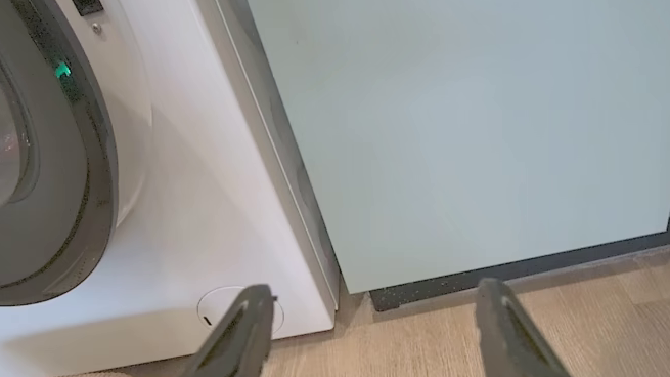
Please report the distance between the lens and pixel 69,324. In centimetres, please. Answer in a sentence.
Pixel 69,324 appears at a camera distance of 69.2cm.
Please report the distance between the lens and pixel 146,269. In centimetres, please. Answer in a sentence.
Pixel 146,269 appears at a camera distance of 63.1cm.
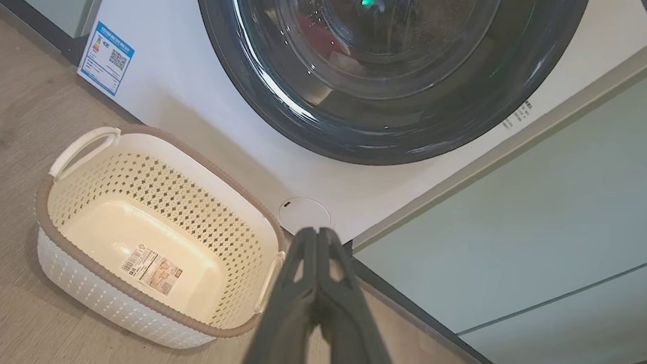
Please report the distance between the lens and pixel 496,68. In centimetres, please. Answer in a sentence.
Pixel 496,68 appears at a camera distance of 47.4cm.
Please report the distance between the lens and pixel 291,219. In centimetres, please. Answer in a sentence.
Pixel 291,219 appears at a camera distance of 75.0cm.
